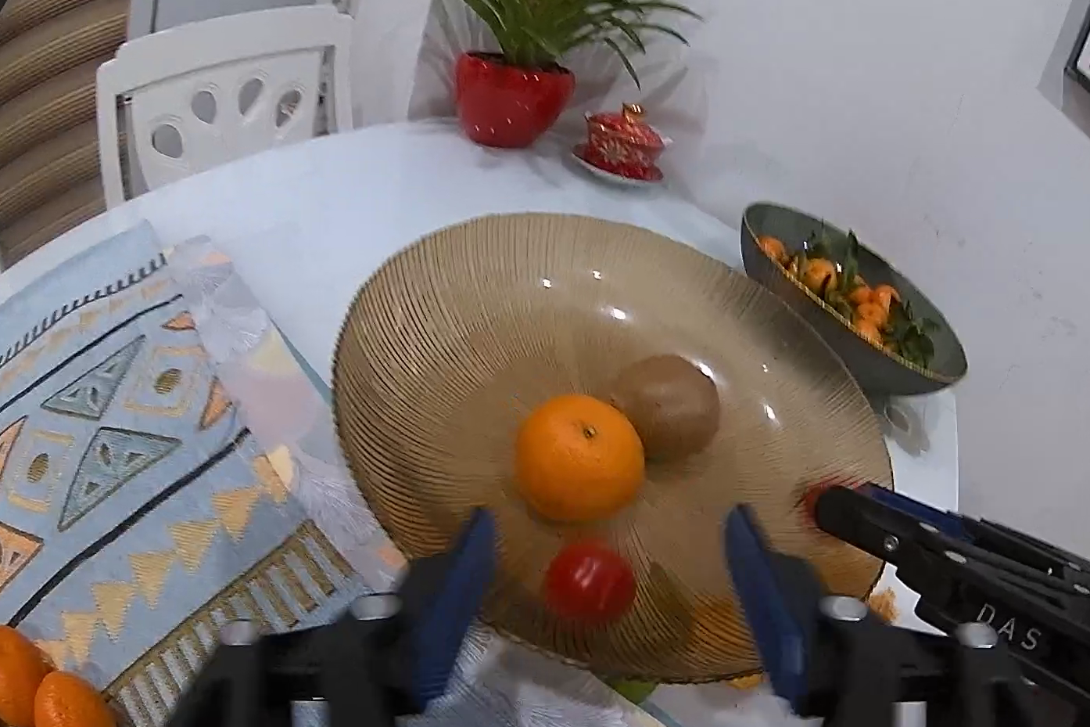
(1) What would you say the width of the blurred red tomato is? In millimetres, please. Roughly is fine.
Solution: 33
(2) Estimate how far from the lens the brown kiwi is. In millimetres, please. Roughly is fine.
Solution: 240
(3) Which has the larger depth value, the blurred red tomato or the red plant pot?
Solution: red plant pot
